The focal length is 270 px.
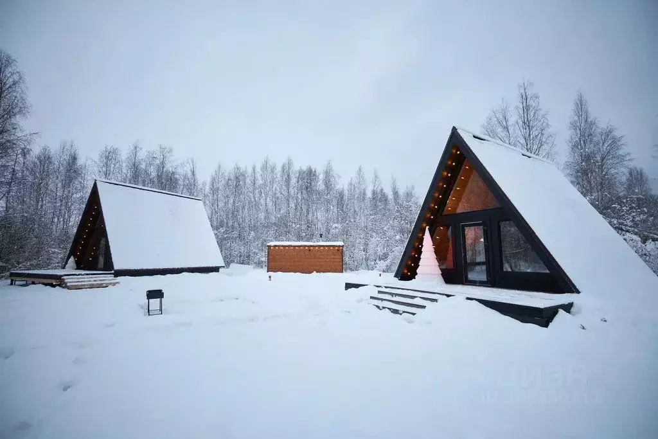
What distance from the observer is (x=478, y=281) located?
25.2ft

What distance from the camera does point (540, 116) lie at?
1695 cm

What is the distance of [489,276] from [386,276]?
7.75m

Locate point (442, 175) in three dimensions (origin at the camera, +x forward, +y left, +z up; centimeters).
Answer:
(791, -333, 130)

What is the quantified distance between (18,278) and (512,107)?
94.6 feet

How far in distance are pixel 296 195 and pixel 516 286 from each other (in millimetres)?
25956

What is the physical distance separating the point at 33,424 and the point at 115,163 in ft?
108

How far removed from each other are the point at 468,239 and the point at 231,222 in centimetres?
2731

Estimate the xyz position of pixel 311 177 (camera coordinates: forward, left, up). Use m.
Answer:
(31.23, 2.05, 4.84)

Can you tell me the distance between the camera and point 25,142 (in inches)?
507

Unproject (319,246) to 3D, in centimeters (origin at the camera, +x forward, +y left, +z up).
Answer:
(1894, 65, -190)

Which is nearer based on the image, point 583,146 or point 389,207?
point 583,146

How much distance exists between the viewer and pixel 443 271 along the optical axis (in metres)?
8.54

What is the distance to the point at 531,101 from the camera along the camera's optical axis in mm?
17266

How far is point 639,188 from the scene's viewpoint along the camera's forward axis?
739 inches

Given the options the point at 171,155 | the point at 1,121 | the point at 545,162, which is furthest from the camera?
the point at 171,155

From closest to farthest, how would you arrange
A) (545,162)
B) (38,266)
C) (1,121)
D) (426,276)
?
(426,276) < (545,162) < (1,121) < (38,266)

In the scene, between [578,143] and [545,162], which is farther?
[578,143]

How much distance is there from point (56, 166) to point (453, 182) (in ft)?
117

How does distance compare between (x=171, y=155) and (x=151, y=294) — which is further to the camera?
(x=171, y=155)

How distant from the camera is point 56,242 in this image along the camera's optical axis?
19203 millimetres

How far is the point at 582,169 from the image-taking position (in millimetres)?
16281

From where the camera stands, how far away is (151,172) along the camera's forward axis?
97.3ft
